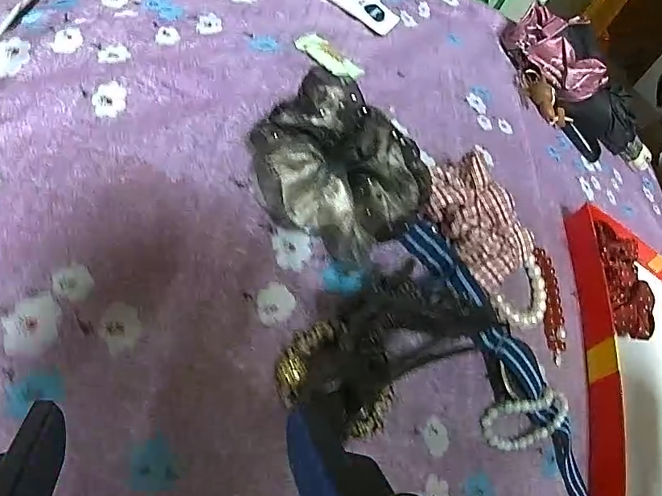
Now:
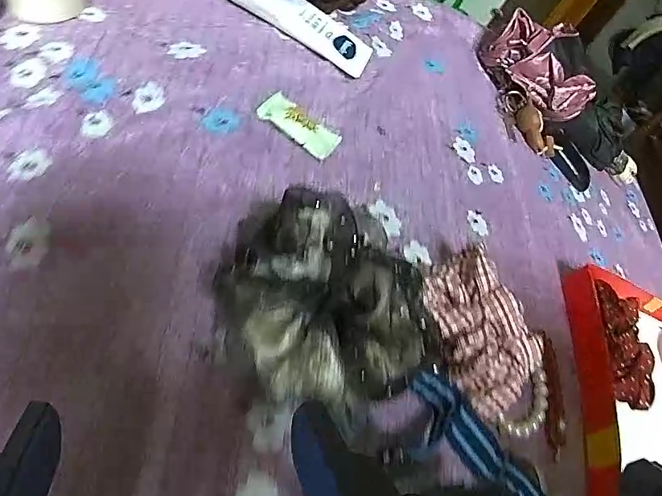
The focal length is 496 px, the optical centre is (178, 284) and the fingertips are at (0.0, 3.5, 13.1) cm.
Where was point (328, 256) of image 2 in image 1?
[340, 116]
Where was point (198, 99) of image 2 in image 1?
[248, 29]
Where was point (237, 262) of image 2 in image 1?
[270, 118]
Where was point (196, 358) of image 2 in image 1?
[234, 188]
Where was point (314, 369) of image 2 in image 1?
[328, 195]
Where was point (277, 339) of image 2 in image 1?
[297, 169]
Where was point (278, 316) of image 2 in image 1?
[300, 157]
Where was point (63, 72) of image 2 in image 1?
[143, 1]
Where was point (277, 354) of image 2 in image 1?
[298, 179]
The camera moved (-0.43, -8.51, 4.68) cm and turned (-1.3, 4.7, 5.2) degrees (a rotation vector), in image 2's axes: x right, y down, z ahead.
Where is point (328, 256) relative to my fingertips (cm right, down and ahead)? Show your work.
Same point in image 1: (340, 116)
Lens distortion: too large to triangulate
Depth by eye ≈ 18.6 cm
Right of the camera ≈ 5.8 cm
Down from the camera ≈ -1.1 cm
Offset = (right, down, depth) − fingertips = (5.8, -1.1, 18.6) − (0.0, 3.5, 13.1) = (5.8, -4.6, 5.5) cm
Between the fingers? no
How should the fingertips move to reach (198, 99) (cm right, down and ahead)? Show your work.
Same point in image 1: (248, 29)
Lens distortion: too large to triangulate
Depth by eye ≈ 26.9 cm
Right of the camera ≈ 1.2 cm
Down from the camera ≈ -10.6 cm
Offset = (right, down, depth) − fingertips = (1.2, -10.6, 26.9) − (0.0, 3.5, 13.1) = (1.2, -14.1, 13.8) cm
Between the fingers? no
